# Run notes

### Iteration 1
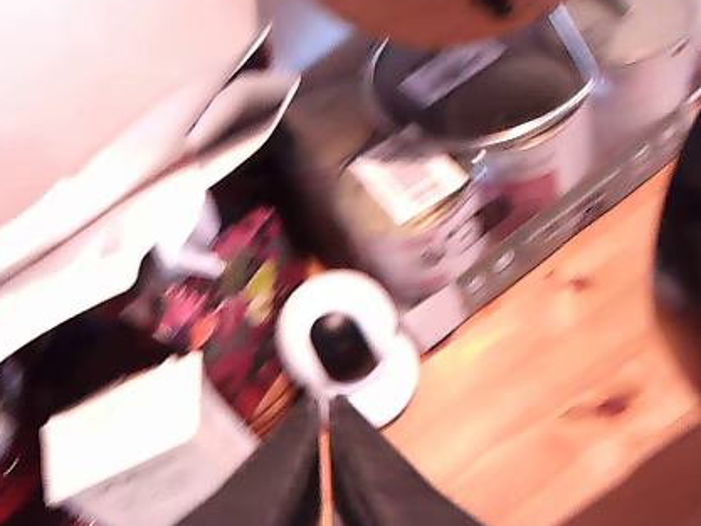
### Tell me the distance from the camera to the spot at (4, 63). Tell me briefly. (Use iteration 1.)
About 53.9 cm from the camera.

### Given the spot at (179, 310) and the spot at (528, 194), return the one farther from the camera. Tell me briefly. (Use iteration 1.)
The spot at (528, 194) is further.


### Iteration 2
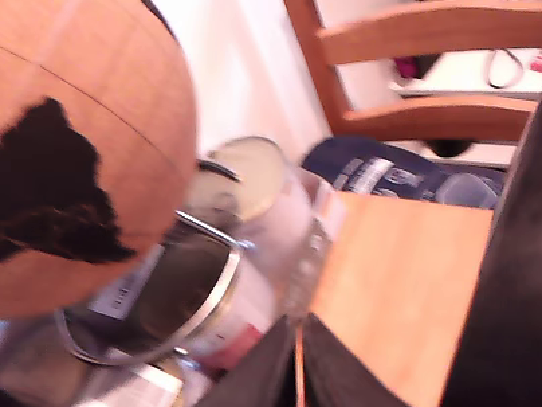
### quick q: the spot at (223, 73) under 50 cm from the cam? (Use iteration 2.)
Nope

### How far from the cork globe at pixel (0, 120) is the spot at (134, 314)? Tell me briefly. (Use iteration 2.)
Around 26.6 cm, point to point.


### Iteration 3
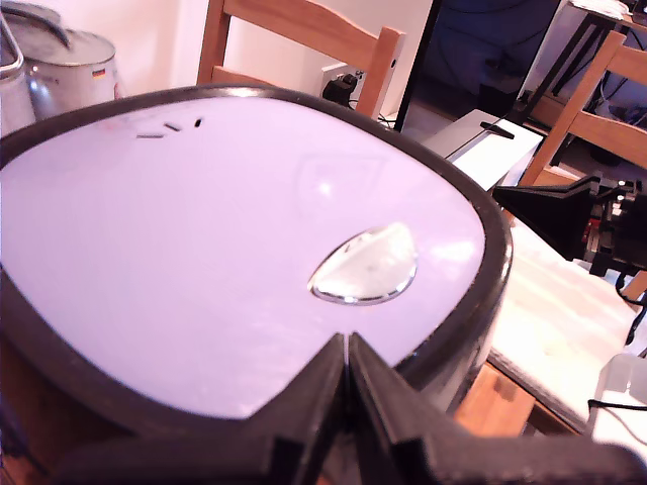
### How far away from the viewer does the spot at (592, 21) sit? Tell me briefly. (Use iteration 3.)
About 298.1 cm.

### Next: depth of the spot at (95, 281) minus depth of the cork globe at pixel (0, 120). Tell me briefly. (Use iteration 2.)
Roughly 8.2 cm farther from the camera.

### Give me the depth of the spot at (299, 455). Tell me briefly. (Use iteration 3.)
7.1 cm from the camera.

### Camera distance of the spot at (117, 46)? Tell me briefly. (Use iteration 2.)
About 35.1 cm from the camera.

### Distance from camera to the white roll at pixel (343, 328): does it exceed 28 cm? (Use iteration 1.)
Yep

